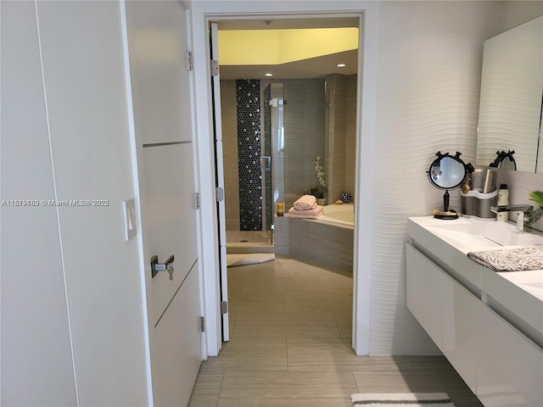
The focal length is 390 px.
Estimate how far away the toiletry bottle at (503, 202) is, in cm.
213.7
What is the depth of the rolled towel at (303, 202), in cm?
451.6
